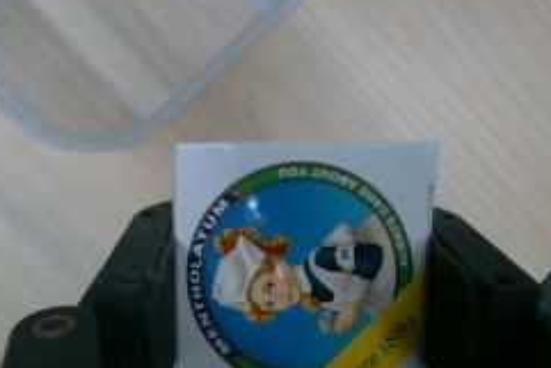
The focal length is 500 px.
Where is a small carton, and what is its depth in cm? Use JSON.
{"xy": [302, 216], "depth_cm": 8.6}
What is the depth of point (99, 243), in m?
0.265
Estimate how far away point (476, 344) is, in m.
0.073
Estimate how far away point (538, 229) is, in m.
0.305
